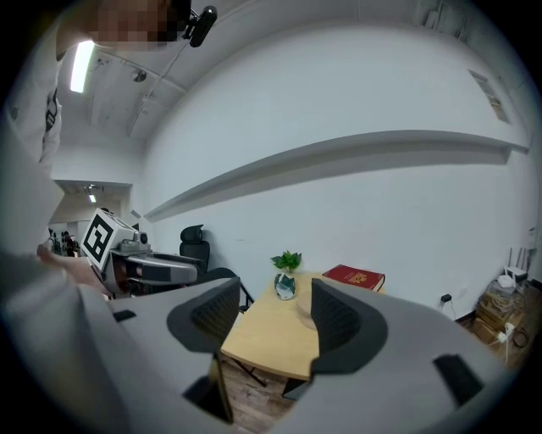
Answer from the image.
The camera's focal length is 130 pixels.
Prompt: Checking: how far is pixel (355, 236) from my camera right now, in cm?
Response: 69.8

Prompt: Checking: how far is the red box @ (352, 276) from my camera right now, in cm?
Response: 56.5

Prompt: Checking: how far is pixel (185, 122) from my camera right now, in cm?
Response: 111.3

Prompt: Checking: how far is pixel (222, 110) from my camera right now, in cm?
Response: 87.7

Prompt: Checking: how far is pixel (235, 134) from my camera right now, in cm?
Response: 82.2

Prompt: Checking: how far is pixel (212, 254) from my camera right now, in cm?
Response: 120.5

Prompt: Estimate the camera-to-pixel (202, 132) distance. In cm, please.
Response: 97.5

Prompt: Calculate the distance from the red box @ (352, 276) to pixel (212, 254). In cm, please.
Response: 121.9

